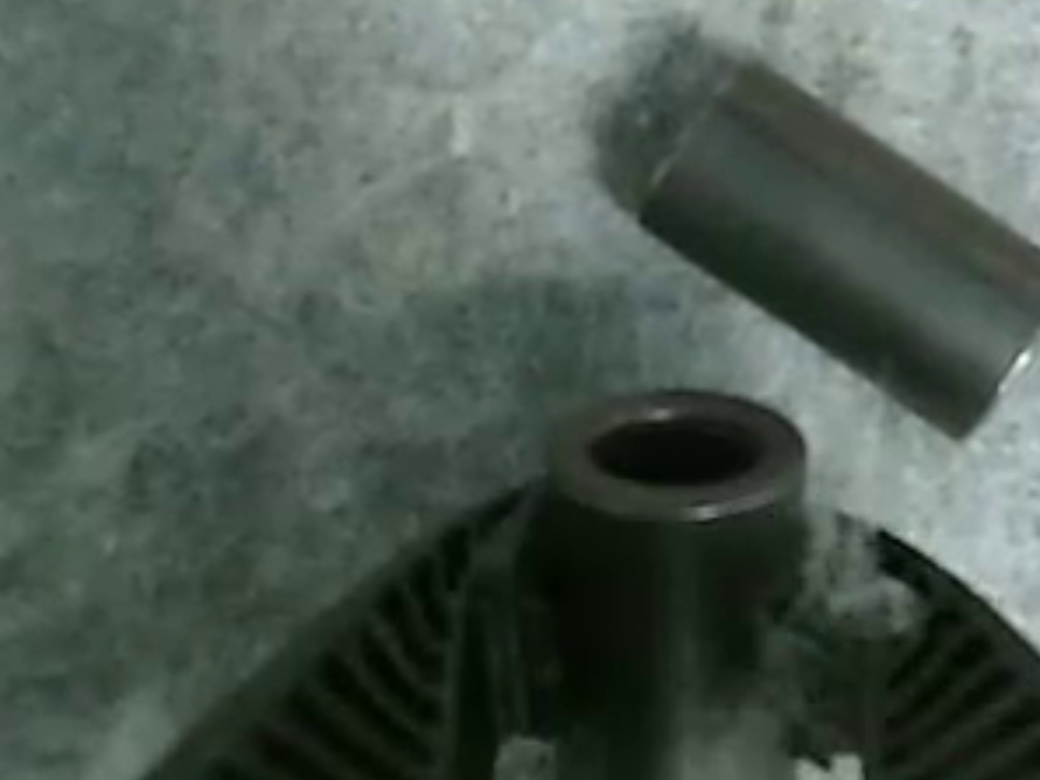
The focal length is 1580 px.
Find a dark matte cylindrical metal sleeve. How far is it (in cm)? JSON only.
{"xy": [807, 215], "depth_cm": 12.6}
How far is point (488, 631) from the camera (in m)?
0.107
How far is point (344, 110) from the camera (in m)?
0.139
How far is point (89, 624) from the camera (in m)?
0.126
